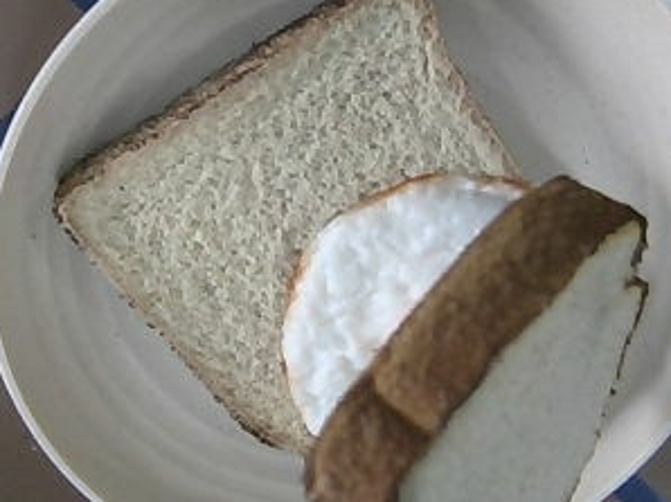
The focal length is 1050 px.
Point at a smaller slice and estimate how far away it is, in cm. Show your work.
Location: (271, 203)
Endpoints: (161, 333), (457, 70)
Span in pixels = √((457 - 161)² + (333 - 70)²) = 396 px
Actual span ≈ 10.2 cm
Depth = focal length · actual span / span in pixels = 1050 · 10.2 / 396 = 27.0 cm
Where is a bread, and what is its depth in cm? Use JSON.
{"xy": [521, 379], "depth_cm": 16.4}
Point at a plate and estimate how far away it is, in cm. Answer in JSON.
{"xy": [629, 88], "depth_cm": 26.6}
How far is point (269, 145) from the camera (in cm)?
25.9
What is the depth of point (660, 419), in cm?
29.1
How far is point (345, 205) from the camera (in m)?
0.268
